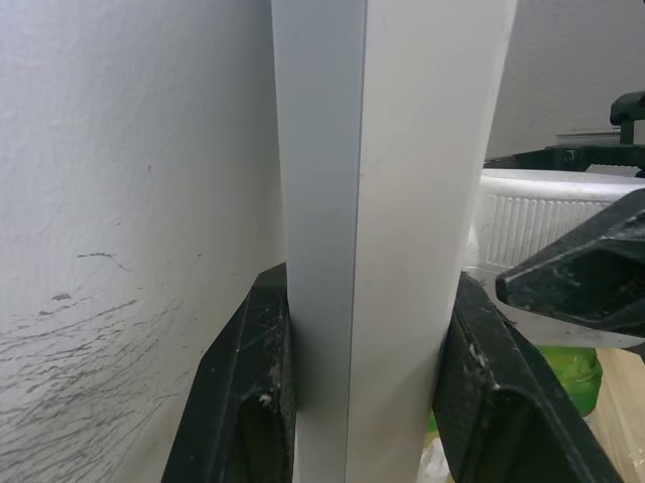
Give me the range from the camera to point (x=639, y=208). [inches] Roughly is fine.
3 inches
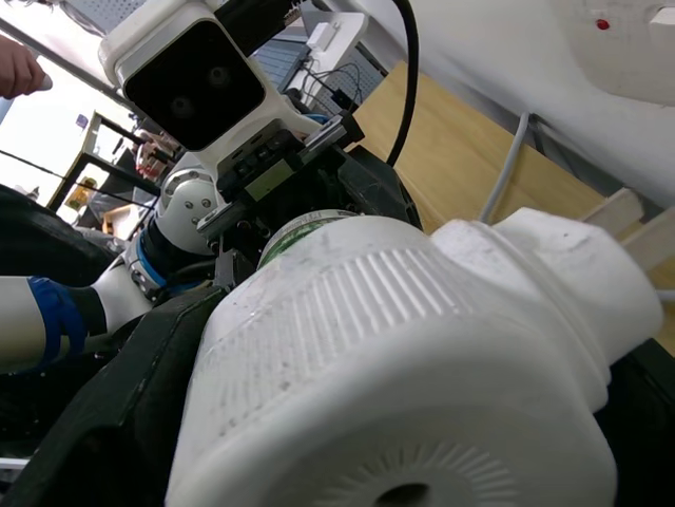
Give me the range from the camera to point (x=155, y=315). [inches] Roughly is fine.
3 inches
